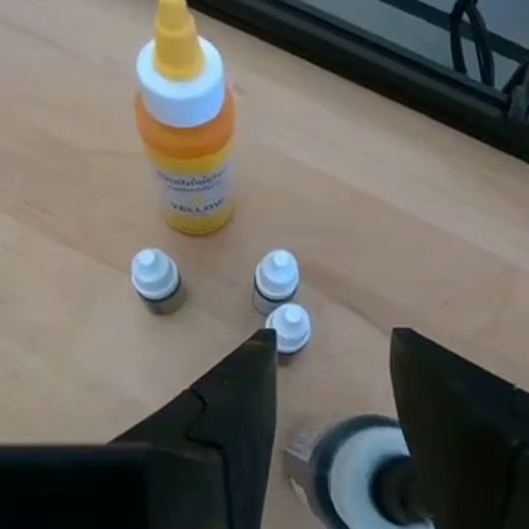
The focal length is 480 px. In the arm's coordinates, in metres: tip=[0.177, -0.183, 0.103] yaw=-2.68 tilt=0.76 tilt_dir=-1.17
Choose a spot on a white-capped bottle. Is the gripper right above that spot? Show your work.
White-capped bottle: at (352, 469)
Where the gripper would land: (297, 404)
Error right in the image ≈ 0.006 m
Error up in the image ≈ -0.026 m
Image right, in the arm's axes = (cos(yaw), sin(yaw)) = (cos(-2.68), sin(-2.68)) = (-0.895, -0.445)
Image up, in the arm's axes = (-sin(yaw), cos(yaw)) = (0.445, -0.895)
Move = error right * image right + error up * image up = 0.006 * (-0.895, -0.445) + (-0.026) * (0.445, -0.895) = (-0.017, 0.021) m
Target = tip + move = (0.177, -0.183) + (-0.017, 0.021) = (0.160, -0.162) m
Distance to move = sqrt((-0.017)^2 + 0.021^2) = 0.027 m
Lined up (within 0.02 m)? 0.027 >= 0.02, so no
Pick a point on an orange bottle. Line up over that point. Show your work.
Orange bottle: at (185, 135)
Where the gripper would land: (297, 404)
Error right in the image ≈ -0.043 m
Error up in the image ≈ 0.077 m
Image right, in the arm's axes = (cos(yaw), sin(yaw)) = (cos(-2.68), sin(-2.68)) = (-0.895, -0.445)
Image up, in the arm's axes = (-sin(yaw), cos(yaw)) = (0.445, -0.895)
Move = error right * image right + error up * image up = -0.043 * (-0.895, -0.445) + 0.077 * (0.445, -0.895) = (0.073, -0.050) m
Target = tip + move = (0.177, -0.183) + (0.073, -0.050) = (0.250, -0.233) m
Distance to move = sqrt(0.073^2 + (-0.050)^2) = 0.088 m
Lined up before moving (within 0.02 m)? 0.088 >= 0.02, so no
